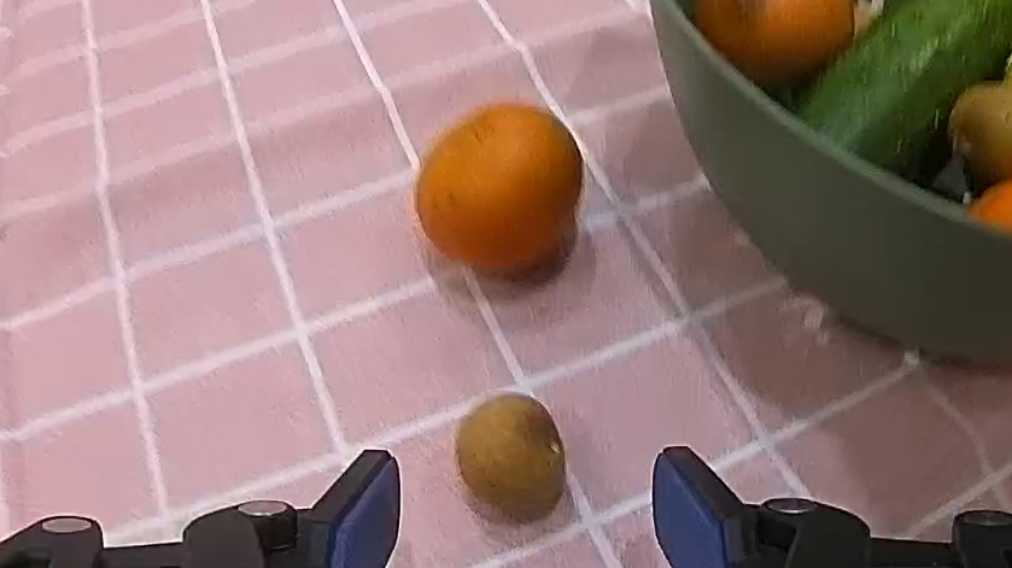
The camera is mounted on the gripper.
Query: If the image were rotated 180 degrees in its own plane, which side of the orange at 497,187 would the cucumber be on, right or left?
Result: left
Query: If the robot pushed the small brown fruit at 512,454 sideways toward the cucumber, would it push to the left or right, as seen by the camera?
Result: right
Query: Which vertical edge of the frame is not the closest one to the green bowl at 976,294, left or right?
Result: left
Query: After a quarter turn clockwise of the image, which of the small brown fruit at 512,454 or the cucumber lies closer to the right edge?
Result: the cucumber
